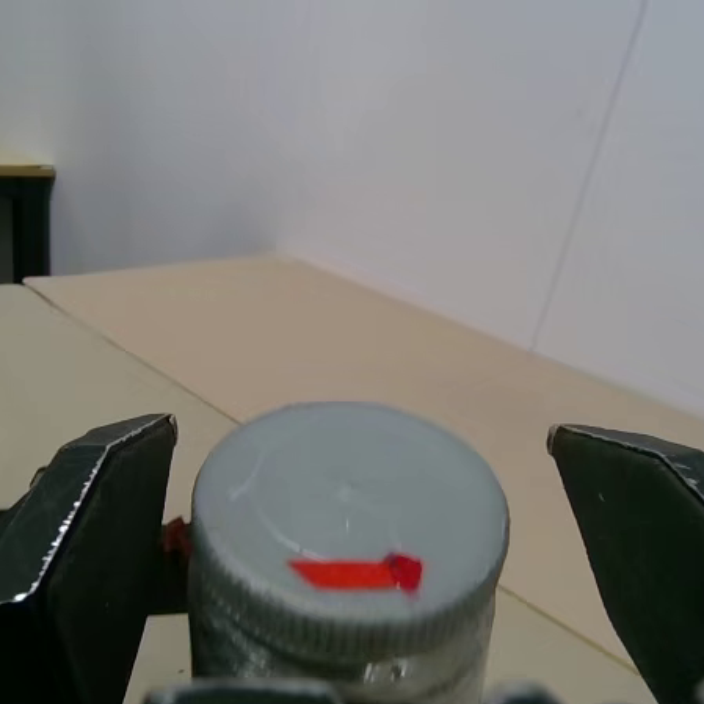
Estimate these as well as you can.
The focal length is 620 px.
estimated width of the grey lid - 4.2 cm.
